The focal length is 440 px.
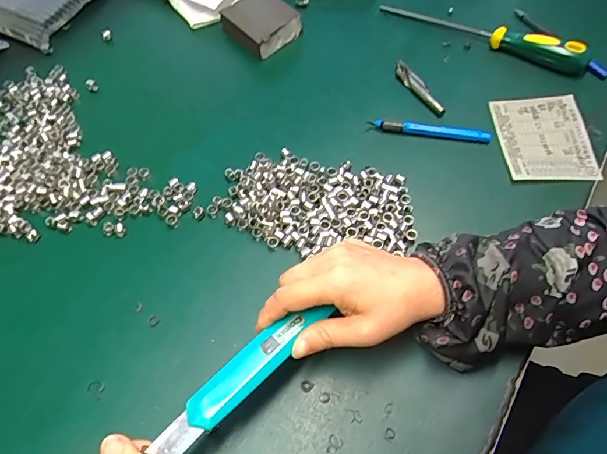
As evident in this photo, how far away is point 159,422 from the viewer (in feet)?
1.110

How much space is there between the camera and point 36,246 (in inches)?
16.61

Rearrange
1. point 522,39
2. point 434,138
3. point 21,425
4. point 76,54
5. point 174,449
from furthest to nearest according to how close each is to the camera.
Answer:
point 76,54 > point 522,39 > point 434,138 > point 21,425 > point 174,449

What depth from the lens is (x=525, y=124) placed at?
0.465 meters

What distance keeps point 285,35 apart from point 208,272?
0.318 m

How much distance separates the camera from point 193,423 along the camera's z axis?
275mm

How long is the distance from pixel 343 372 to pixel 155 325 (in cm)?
16.4

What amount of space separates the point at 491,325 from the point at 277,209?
209 millimetres

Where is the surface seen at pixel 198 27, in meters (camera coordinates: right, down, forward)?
(-0.133, -0.254, 0.576)

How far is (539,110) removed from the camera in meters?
0.471

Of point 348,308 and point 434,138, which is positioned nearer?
point 348,308

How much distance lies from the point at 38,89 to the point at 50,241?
0.210 m

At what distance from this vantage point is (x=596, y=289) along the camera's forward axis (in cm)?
31.0

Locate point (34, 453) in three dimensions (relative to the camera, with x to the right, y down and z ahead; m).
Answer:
(-0.201, 0.170, 0.334)

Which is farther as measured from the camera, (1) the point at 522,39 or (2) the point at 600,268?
(1) the point at 522,39

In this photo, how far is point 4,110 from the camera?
0.512 meters

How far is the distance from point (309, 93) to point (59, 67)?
0.976ft

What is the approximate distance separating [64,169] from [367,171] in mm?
302

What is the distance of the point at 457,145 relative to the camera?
1.507 ft

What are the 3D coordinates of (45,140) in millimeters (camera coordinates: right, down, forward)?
(-271, -90, 478)

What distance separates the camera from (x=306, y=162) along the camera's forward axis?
444 mm

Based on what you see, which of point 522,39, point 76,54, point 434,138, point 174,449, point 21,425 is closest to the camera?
point 174,449

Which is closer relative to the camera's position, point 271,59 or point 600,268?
point 600,268
